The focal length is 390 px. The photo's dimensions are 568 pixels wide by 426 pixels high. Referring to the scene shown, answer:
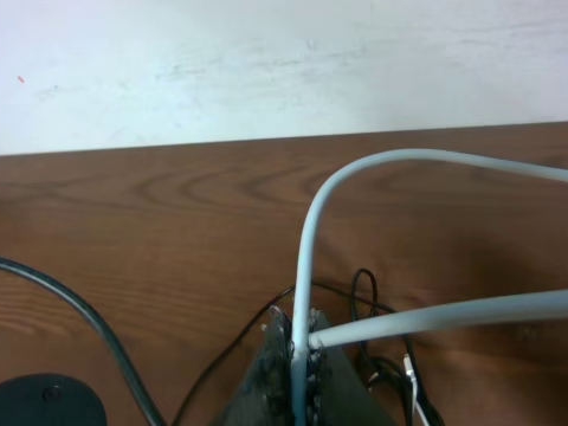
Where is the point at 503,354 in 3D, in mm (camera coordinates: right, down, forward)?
(225, 145, 387)

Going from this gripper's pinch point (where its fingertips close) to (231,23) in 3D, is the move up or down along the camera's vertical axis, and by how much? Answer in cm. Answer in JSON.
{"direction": "up", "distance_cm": 27.5}

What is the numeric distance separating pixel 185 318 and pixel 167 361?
0.054 m

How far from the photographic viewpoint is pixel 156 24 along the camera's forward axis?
50.2 cm

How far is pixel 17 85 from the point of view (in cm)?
63.6

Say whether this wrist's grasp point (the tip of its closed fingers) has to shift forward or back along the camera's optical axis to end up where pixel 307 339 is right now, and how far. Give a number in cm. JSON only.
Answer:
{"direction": "back", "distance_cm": 1.7}

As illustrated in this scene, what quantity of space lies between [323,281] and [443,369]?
0.164 meters

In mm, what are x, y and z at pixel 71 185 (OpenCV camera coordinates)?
(-383, -50, 696)

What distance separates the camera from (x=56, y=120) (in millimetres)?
694

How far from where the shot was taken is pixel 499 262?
0.441 m

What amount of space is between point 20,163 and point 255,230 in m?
0.545

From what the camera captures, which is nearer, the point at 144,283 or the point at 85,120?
the point at 144,283

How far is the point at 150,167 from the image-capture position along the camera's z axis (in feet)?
2.217

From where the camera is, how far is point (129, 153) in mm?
710

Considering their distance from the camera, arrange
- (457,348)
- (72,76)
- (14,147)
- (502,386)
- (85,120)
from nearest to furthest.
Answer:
(502,386)
(457,348)
(72,76)
(85,120)
(14,147)

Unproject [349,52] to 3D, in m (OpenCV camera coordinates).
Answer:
(0.085, -0.207, 0.491)

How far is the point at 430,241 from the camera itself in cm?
47.6

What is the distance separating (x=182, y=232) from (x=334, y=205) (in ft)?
0.746

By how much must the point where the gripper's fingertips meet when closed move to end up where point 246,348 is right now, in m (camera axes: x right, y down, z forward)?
(-0.045, 0.125, 0.358)

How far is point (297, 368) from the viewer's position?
68 millimetres

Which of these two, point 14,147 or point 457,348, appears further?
point 14,147

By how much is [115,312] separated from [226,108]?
340mm

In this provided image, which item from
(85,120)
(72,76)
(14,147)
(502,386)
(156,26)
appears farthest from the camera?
(14,147)

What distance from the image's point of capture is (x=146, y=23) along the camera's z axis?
503 millimetres

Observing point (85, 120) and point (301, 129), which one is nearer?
point (301, 129)

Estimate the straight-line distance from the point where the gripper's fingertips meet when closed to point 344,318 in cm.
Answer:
36.9

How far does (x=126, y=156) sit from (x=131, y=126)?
0.207 ft
